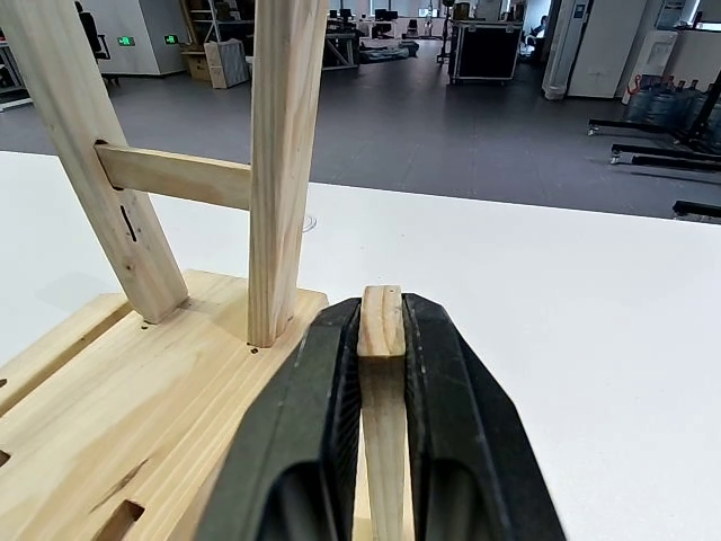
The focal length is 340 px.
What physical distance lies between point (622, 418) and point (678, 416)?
0.041 metres

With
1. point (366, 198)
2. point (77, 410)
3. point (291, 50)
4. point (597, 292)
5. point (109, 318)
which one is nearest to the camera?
point (291, 50)

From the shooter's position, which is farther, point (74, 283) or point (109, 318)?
point (74, 283)

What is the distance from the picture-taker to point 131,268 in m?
0.232

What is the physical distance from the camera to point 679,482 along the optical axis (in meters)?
0.202

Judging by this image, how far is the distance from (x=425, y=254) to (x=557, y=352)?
170 millimetres

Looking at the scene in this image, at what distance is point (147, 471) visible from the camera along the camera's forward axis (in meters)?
0.171

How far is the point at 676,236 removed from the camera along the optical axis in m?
0.423

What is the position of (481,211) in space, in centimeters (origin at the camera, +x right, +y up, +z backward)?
(15.1, 10.5, -47.3)

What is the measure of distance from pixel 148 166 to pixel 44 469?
0.553ft

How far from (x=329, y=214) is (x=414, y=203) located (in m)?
0.123

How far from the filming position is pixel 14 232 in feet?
1.415

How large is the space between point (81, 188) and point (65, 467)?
15.3 centimetres

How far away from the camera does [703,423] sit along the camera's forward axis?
23.1cm

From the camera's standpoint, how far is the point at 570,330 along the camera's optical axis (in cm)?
30.1

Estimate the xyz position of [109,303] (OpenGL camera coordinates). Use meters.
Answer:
(-0.213, -0.013, -0.278)

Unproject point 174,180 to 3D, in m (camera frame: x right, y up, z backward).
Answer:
(-0.116, 0.063, -0.201)

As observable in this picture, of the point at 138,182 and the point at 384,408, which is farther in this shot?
the point at 138,182

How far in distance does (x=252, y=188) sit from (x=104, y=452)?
0.518 feet

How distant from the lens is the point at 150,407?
0.656 ft

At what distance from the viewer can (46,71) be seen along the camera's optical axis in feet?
0.550

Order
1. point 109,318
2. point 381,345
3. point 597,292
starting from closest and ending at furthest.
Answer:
point 381,345 < point 109,318 < point 597,292

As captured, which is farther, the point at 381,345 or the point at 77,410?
the point at 77,410
